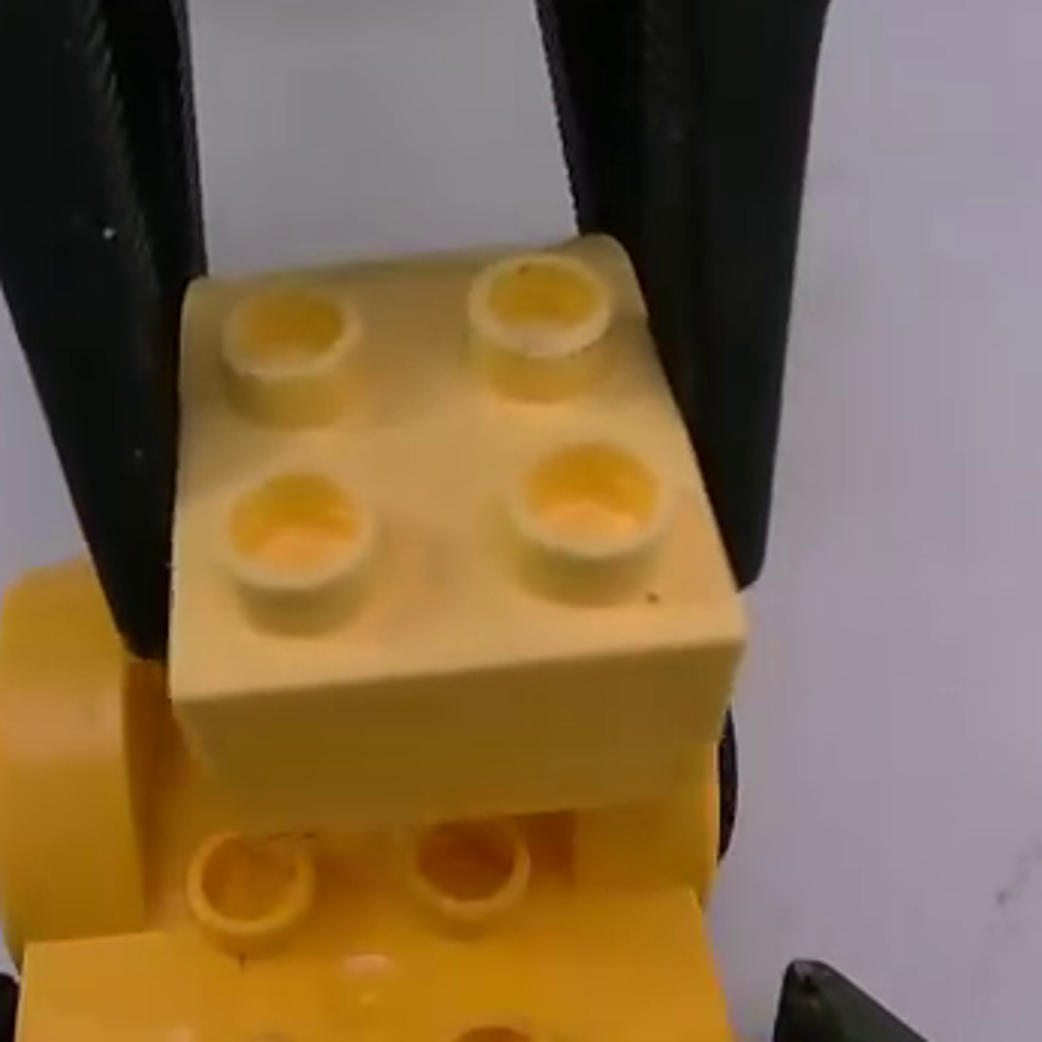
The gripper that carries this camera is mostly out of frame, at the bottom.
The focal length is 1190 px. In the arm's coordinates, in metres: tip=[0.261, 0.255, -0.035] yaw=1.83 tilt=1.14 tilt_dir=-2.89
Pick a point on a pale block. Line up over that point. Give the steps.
Pale block: pixel (435, 531)
Spot straight below the gripper: (400, 1037)
Gap right in the image ≈ 0.002 m
Gap up in the image ≈ 0.015 m
Image right, in the arm's axes = (cos(yaw), sin(yaw)) = (cos(1.83), sin(1.83)) = (-0.256, 0.967)
Image up, in the arm's axes = (-sin(yaw), cos(yaw)) = (-0.967, -0.256)
Move = gap right × image right + gap up × image up = 0.002 × (-0.256, 0.967) + 0.015 × (-0.967, -0.256) = (-0.015, -0.002) m
New position = tip + move = (0.261, 0.255) + (-0.015, -0.002) = (0.246, 0.253) m
Length of the move = √((-0.015)² + (-0.002)²) = 0.015 m
Lined up to begin with (within 0.02 m)? 0.015 < 0.02, so yes
